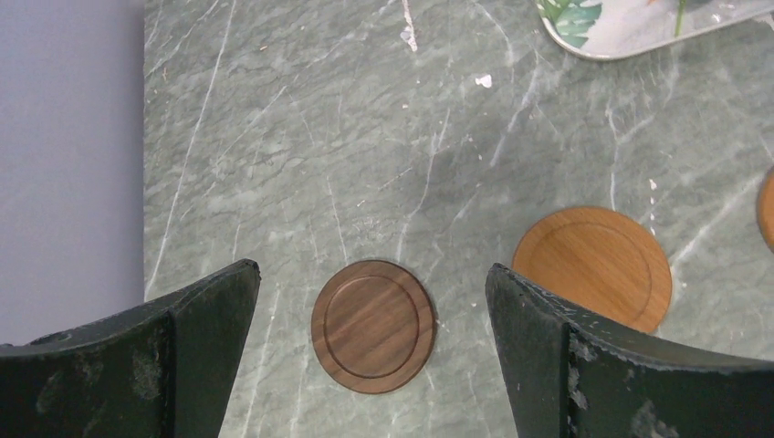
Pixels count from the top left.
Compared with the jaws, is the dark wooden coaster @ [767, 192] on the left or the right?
From what I can see, right.
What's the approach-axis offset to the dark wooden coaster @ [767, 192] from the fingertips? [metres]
Close to 0.077 m.
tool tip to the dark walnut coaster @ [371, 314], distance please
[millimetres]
The fingertips are 133 mm from the dark walnut coaster @ [371, 314].
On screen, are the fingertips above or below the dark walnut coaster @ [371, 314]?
In the photo, the fingertips are above the dark walnut coaster @ [371, 314].
